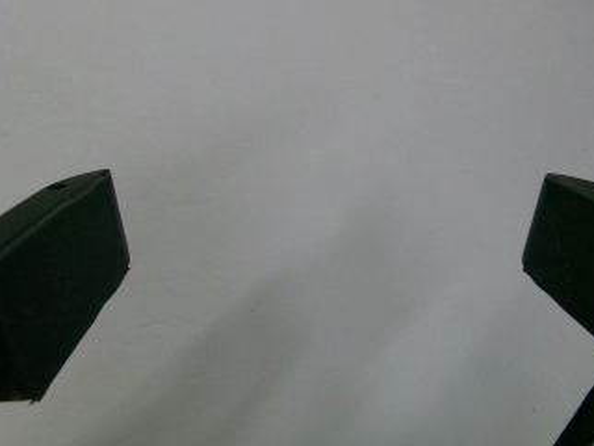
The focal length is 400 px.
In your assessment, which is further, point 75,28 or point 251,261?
point 75,28

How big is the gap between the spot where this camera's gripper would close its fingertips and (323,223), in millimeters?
58

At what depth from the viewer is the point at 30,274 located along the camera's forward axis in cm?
6.2

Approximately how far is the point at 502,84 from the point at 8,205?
23.8cm

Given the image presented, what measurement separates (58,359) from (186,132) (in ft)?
0.429

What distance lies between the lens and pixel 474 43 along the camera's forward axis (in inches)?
8.87

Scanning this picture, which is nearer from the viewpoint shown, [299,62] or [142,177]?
[142,177]

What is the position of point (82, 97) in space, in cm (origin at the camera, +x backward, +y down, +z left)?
(-18.7, -5.8, 9.9)

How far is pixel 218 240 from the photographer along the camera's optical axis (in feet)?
0.518

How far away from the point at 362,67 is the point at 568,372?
16.4cm

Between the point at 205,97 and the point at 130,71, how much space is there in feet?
0.131

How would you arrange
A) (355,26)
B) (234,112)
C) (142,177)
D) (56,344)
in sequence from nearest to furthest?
(56,344) → (142,177) → (234,112) → (355,26)

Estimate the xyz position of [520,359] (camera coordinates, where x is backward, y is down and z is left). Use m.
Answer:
(-0.144, 0.050, -0.081)

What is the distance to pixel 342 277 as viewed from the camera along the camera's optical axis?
0.154 m

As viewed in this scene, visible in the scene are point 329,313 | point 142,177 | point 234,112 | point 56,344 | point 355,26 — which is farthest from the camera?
point 355,26

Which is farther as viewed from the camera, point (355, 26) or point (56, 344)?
point (355, 26)

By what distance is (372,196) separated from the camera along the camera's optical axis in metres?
0.173

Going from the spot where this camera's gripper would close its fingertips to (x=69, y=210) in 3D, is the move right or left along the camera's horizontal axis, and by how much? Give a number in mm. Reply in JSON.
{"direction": "left", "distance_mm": 46}

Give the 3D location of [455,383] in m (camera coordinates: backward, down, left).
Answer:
(-0.139, 0.056, -0.055)

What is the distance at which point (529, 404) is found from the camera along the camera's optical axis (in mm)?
137

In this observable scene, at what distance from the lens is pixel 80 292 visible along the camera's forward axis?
0.074 m

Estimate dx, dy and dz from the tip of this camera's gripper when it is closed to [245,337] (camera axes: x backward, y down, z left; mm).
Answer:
(-34, 45, 24)

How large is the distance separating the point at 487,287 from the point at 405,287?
33mm

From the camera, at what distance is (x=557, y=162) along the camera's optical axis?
0.190 m

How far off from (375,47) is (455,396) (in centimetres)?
17.5

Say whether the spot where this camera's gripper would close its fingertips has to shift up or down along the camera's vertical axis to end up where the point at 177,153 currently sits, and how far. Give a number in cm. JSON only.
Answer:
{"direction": "up", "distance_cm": 2.6}

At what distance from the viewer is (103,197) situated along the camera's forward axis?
81 mm
